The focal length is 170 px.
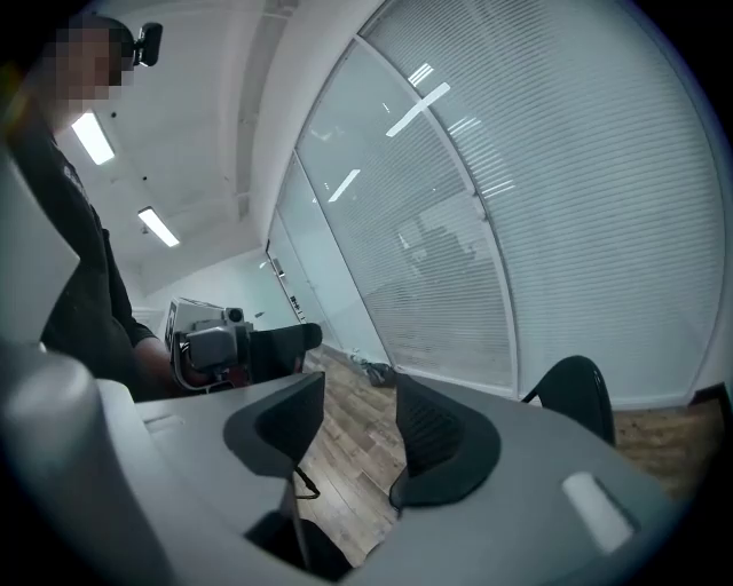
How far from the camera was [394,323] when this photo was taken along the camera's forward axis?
1.38 m

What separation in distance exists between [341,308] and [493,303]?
1.51m

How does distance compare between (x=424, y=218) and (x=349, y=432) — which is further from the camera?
(x=349, y=432)

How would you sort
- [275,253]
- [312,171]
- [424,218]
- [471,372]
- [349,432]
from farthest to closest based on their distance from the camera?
1. [275,253]
2. [312,171]
3. [349,432]
4. [471,372]
5. [424,218]

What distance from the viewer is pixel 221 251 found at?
2823 millimetres

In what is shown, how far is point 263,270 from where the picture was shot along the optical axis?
3423 millimetres

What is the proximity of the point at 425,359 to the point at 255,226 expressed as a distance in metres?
3.64

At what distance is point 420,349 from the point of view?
4.163ft

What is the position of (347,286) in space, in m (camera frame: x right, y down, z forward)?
(-0.165, -0.033, 1.671)

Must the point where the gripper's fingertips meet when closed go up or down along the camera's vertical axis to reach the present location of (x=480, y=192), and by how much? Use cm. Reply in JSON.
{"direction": "up", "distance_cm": 46.5}

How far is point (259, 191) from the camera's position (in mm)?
2195

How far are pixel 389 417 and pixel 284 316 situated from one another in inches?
129.96

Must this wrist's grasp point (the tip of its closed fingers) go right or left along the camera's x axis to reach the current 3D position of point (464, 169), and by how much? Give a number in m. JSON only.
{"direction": "right", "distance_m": 0.427}

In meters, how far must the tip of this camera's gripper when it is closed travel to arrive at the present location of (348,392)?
1.81

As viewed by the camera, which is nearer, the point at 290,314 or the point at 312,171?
the point at 312,171

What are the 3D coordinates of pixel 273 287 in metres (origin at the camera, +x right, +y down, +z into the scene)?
(-2.016, -0.049, 3.555)

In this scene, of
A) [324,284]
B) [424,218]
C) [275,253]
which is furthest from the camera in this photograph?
[275,253]

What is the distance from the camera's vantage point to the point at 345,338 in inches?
87.53

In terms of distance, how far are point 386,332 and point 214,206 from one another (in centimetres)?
345.2

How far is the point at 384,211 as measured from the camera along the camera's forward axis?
3.295 feet

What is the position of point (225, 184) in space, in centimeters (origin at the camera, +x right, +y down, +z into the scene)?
(-219.5, -166.1, 202.3)

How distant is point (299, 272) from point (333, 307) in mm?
858

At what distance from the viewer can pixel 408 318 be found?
4.060 feet

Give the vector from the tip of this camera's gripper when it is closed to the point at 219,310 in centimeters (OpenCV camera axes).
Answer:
(-17.7, -2.7, 7.4)

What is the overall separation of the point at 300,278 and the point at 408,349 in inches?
75.86

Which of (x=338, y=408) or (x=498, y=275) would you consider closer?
(x=498, y=275)

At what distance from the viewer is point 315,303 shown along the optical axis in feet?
8.33
